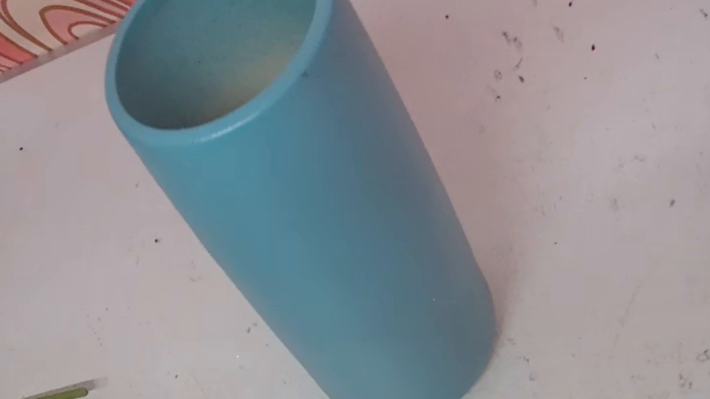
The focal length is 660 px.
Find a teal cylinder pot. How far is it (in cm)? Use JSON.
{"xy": [293, 229], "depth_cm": 20.1}
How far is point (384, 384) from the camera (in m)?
0.297
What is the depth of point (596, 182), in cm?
35.5
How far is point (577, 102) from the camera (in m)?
0.379
